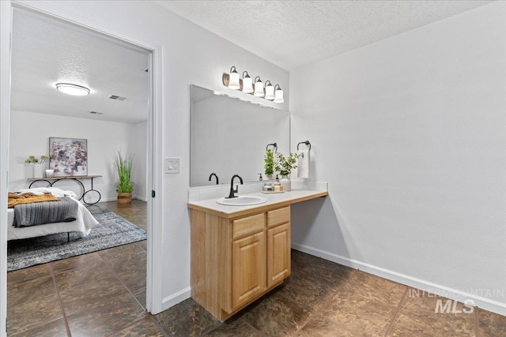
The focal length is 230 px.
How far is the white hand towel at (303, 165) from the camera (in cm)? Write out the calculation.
Edges: (303, 150), (303, 178)
True size ≈ 34.4 cm
Apparent size = 178 − 150 = 28 px
Distance from the camera = focal length × true size ÷ apparent size = 230 × 34.4 ÷ 28 = 282.6 cm
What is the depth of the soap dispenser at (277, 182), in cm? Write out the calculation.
Edges: (277, 174), (277, 192)
True size ≈ 20.3 cm
Apparent size = 192 − 174 = 18 px
Distance from the camera = focal length × true size ÷ apparent size = 230 × 20.3 ÷ 18 = 259.4 cm
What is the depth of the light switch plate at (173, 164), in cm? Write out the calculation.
Edges: (164, 165), (180, 165)
True size ≈ 13.1 cm
Apparent size = 180 − 164 = 16 px
Distance from the camera = focal length × true size ÷ apparent size = 230 × 13.1 ÷ 16 = 188.3 cm
